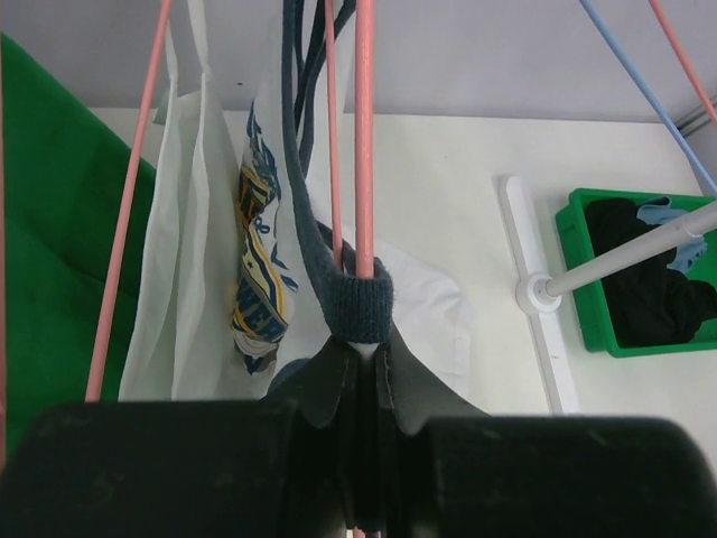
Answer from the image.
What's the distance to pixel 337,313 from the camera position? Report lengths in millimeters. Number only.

110

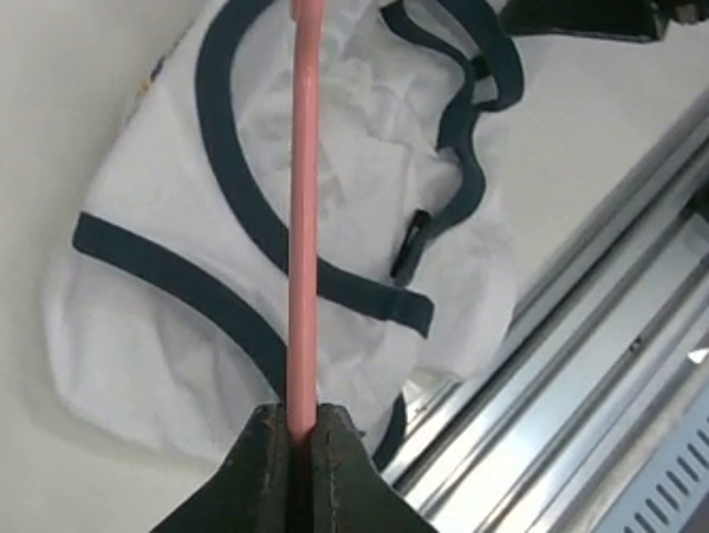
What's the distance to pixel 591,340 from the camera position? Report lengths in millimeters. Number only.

485

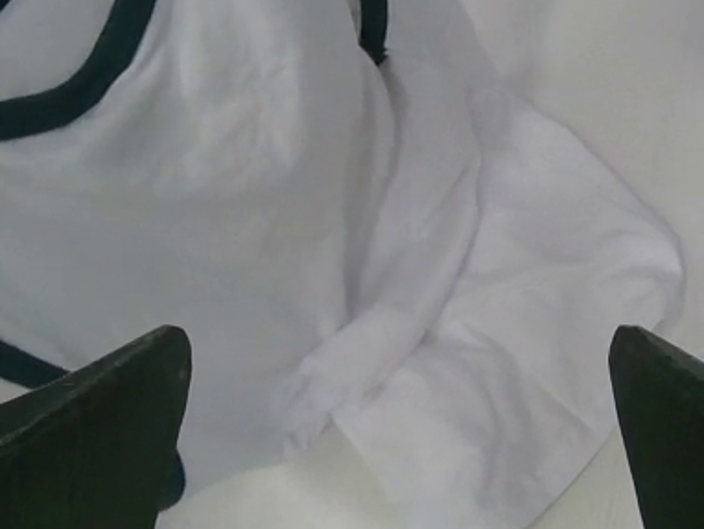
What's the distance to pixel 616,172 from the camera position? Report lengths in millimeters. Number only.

486

